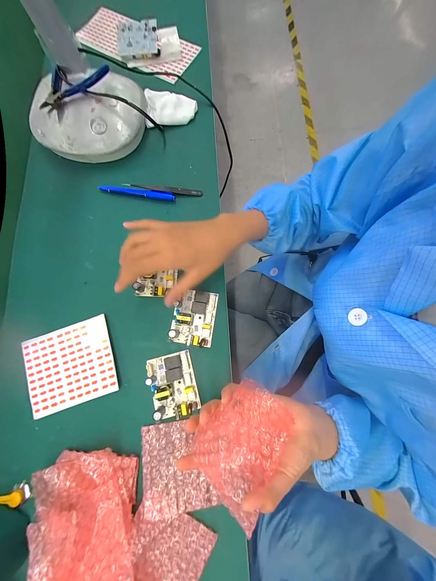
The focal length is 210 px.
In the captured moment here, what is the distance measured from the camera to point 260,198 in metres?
0.304

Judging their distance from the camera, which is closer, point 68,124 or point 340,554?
point 68,124

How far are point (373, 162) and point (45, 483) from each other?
54.7 cm

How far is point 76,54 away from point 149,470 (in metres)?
0.619

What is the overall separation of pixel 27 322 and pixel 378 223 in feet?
1.614

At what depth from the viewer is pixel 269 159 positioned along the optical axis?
1.242 m

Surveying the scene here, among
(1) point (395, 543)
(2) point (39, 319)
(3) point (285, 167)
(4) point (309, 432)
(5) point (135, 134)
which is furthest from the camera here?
(3) point (285, 167)

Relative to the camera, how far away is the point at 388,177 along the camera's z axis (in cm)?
20.6

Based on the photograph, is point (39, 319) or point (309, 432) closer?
point (309, 432)

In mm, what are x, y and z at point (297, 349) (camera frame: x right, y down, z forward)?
(146, 108, 382)

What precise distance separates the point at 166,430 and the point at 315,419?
0.624ft

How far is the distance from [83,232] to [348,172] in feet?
1.329

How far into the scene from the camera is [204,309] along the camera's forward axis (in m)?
0.302

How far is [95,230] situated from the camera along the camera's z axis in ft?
1.135

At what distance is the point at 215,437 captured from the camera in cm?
20.3

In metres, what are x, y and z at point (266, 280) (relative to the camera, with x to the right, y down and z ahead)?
(0.112, -0.023, 0.480)

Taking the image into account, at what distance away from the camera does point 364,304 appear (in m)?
0.234

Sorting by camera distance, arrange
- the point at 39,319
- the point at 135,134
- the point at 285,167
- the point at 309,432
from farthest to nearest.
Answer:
the point at 285,167, the point at 135,134, the point at 39,319, the point at 309,432

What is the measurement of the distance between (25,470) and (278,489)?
327 millimetres

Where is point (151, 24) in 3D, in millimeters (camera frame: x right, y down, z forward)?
(-126, -508, 396)

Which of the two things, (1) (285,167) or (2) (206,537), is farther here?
(1) (285,167)

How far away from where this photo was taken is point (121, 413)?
0.289 metres

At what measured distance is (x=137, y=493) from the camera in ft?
0.878
